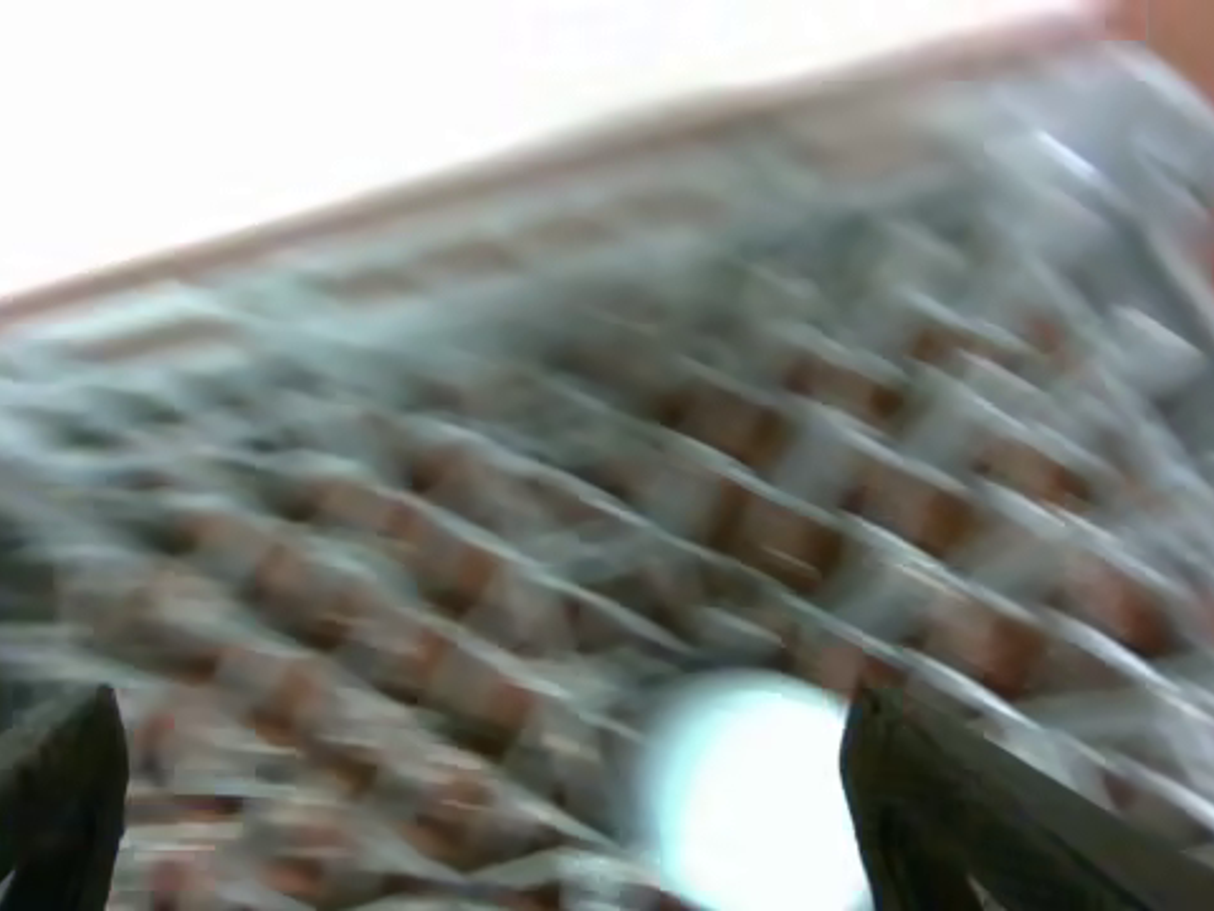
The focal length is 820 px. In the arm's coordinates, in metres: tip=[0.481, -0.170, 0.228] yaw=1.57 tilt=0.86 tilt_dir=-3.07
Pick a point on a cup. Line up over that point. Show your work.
Cup: pixel (752, 785)
Spot straight below the gripper: (545, 804)
Gap right in the image ≈ 0.075 m
Gap up in the image ≈ 0.006 m
Image right, in the arm's axes = (cos(yaw), sin(yaw)) = (cos(1.57), sin(1.57)) = (0.001, 1.000)
Image up, in the arm's axes = (-sin(yaw), cos(yaw)) = (-1.000, 0.001)
Move = gap right · image right + gap up · image up = 0.075 · (0.001, 1.000) + 0.006 · (-1.000, 0.001) = (-0.006, 0.075) m
Goal = tip + move = (0.481, -0.170) + (-0.006, 0.075) = (0.475, -0.095) m
Length of the move = √((-0.006)² + 0.075²) = 0.075 m
Lined up to begin with (within 0.02 m)? 0.075 ≥ 0.02, so no
